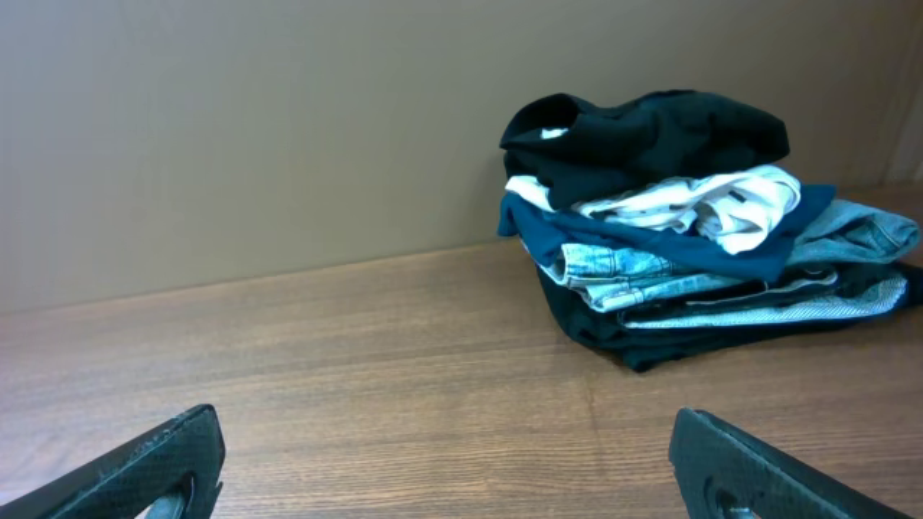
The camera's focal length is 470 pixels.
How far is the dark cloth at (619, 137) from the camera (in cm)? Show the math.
Physical size ≈ 21.7 cm
Endpoints: (506, 162), (755, 109)
Size in pixels = √((755 - 506)² + (162 - 109)²) = 255 px
Depth = focal length × physical size / size in pixels = 470 × 21.7 / 255 = 40.0 cm
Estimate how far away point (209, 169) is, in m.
0.590
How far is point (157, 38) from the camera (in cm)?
51.5
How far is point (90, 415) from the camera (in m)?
0.441
